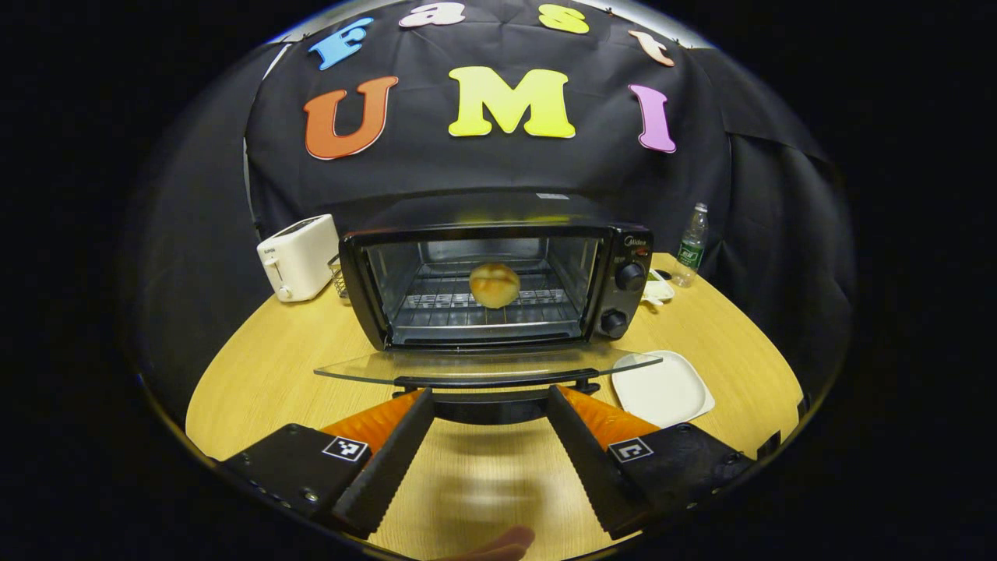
object width the round bun: 0.06 m
the empty white plate or the white toaster nearer camera: the empty white plate
farther from viewpoint the round bun vs the black electric oven: the round bun
